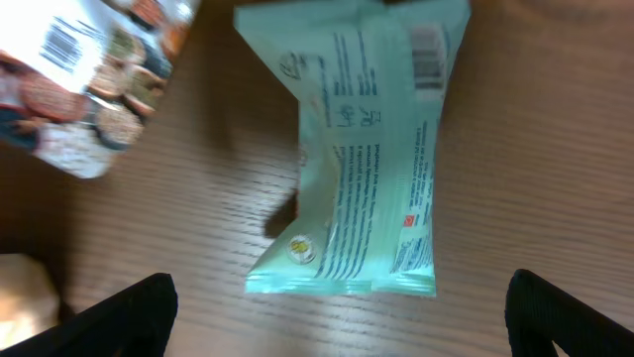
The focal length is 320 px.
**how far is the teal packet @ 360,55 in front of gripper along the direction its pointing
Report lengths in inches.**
That'd be 1.6 in.

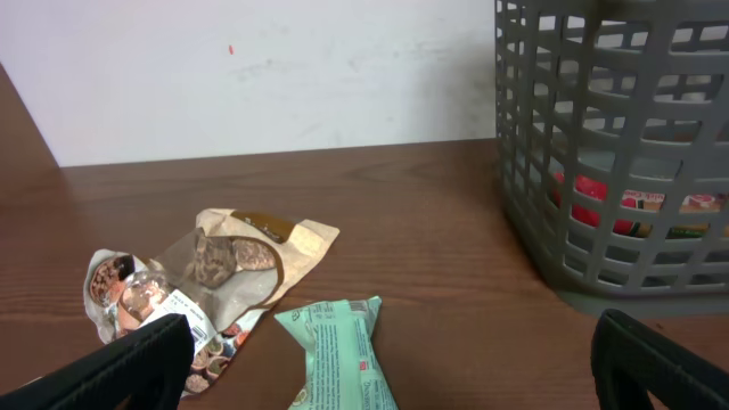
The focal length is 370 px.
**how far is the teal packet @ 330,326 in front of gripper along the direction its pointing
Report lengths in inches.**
That'd be 4.6 in.

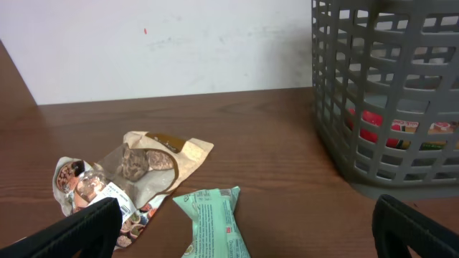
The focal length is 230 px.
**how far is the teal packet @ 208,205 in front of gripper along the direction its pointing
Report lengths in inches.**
That'd be 4.6 in.

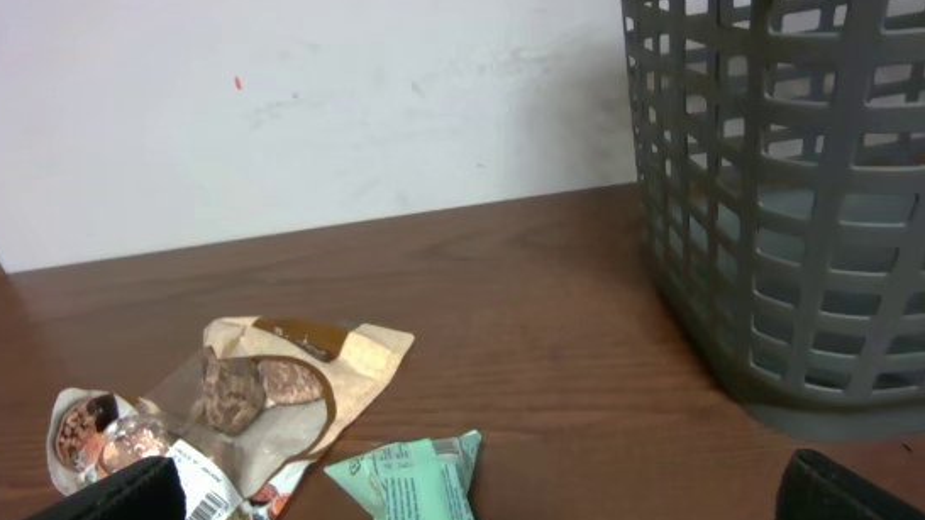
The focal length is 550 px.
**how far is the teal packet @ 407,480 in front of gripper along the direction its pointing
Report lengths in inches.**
That'd be 4.6 in.

